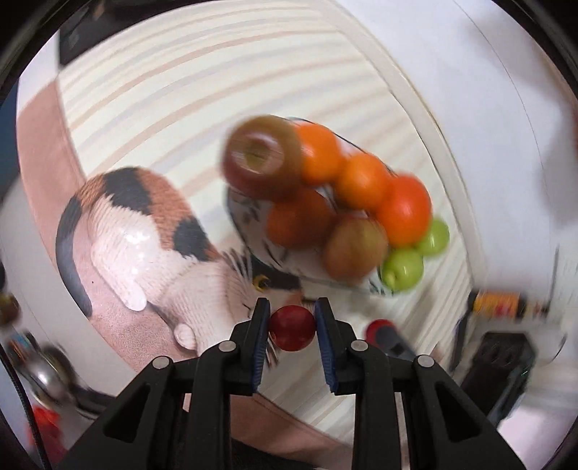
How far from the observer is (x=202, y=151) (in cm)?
20.0

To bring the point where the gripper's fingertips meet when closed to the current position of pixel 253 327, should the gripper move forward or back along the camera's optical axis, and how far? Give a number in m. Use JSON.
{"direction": "back", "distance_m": 0.036}

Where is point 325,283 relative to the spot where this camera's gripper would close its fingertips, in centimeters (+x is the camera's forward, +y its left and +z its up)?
(12.8, -4.1, -1.0)

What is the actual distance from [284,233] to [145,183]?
0.147 m

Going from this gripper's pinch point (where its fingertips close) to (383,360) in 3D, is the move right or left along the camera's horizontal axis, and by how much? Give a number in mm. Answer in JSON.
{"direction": "right", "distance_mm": 34}

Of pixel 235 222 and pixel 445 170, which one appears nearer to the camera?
pixel 235 222

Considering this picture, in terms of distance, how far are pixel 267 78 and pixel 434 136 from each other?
1.039 ft

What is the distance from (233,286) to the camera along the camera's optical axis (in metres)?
0.215

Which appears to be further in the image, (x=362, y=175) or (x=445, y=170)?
(x=445, y=170)

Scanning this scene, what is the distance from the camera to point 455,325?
0.427m

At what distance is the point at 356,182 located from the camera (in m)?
0.203

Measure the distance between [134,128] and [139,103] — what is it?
0.115 feet

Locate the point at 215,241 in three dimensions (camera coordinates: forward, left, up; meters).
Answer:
(0.208, 0.074, 0.004)

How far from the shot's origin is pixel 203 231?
0.203 meters

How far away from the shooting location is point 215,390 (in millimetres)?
55

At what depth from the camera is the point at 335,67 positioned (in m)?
0.272

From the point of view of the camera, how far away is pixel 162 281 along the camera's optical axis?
18.5cm

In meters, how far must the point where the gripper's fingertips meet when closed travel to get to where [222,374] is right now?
0.071

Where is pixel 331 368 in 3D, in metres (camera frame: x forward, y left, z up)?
(0.077, -0.016, -0.048)

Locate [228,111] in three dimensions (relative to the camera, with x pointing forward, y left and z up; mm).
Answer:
(209, 70, 151)

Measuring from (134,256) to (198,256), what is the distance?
0.220ft

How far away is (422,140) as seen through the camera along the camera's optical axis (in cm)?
34.7

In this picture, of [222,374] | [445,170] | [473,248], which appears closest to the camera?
[222,374]

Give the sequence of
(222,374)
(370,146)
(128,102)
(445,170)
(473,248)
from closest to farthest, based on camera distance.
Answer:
(222,374), (128,102), (370,146), (445,170), (473,248)

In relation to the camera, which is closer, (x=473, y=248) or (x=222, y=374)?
(x=222, y=374)

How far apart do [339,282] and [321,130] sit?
176mm

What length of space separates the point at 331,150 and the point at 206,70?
7.47 inches
